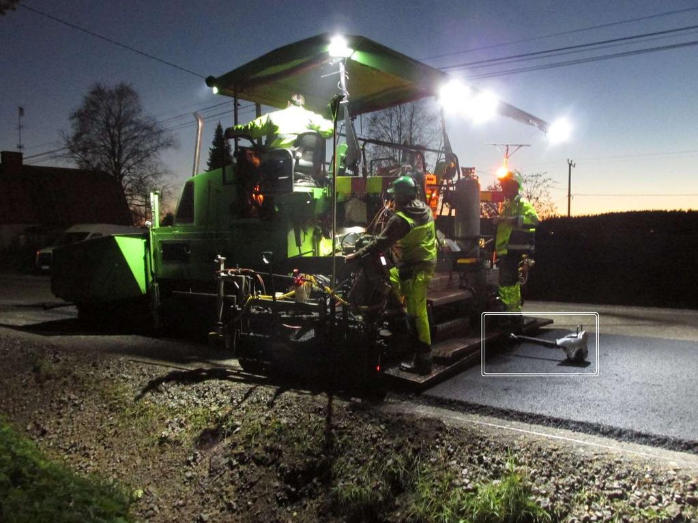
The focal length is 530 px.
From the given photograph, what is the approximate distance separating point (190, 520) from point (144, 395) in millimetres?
1736

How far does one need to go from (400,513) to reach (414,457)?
404 mm

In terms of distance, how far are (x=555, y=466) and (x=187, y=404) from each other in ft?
11.1

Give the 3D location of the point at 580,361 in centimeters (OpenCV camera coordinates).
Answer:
(258, 112, 590)

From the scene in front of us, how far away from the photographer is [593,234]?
1456 centimetres

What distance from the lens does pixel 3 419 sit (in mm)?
5484

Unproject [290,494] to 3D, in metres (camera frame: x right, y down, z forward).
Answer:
(-0.45, 1.77, 4.04)

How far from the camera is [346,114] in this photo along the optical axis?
564cm

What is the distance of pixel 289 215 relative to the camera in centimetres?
623

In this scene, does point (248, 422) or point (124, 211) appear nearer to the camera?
point (248, 422)

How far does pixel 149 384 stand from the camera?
5.61 meters

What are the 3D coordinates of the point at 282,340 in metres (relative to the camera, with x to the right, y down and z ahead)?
(-0.71, 0.84, 5.62)

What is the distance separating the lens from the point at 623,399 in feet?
15.4

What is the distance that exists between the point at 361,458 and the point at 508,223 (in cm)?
427

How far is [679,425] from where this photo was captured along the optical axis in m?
4.04

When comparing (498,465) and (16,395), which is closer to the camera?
(498,465)

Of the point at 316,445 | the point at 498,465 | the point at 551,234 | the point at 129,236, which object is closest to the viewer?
the point at 498,465

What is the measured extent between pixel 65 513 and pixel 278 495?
1443 mm

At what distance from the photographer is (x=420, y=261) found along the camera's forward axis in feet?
16.8

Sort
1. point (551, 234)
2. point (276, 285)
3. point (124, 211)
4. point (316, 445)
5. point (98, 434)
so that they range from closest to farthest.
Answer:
1. point (316, 445)
2. point (98, 434)
3. point (276, 285)
4. point (551, 234)
5. point (124, 211)

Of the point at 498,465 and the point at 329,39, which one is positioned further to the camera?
the point at 329,39

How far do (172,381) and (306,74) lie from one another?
13.8ft

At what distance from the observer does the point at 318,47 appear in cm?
554
